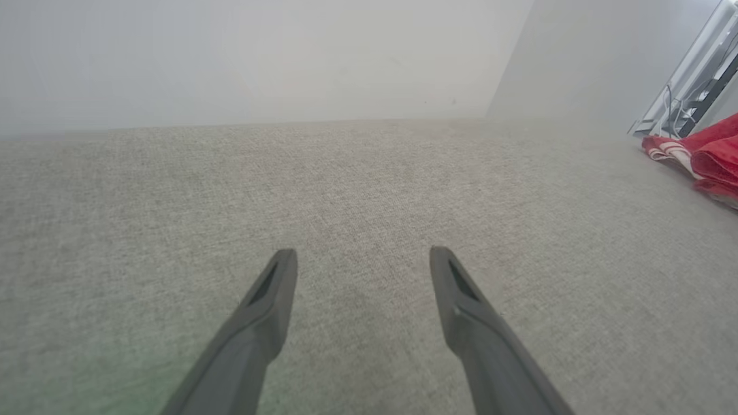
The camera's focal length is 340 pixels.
**how much farther is the pale wall at (206, 42) compared to the spot at pixel (86, 309)
I need it in cm. Tell me briefly.**
Roughly 20.9 cm farther from the camera.

**Measured from the camera, is the spot at pixel (4, 273) farther than the spot at pixel (471, 371)?**
Yes

**I'd like to know which is nearer the camera: the spot at pixel (11, 290) or the spot at pixel (57, 188). Answer in a sentence.**
The spot at pixel (11, 290) is nearer.

**Pick the farther one: the spot at pixel (329, 364) or the spot at pixel (414, 296). Answer in a sentence.**
The spot at pixel (414, 296) sits farther back.

**how far is the spot at pixel (11, 290) from the pale wall at (206, 42) in real life
I need it in cm. Tell me briefly.**
28.5 cm

**Checking: how far is the spot at pixel (57, 188) from the spot at pixel (329, 364) in cm? Tell me briefly.**
Around 15.3 cm.

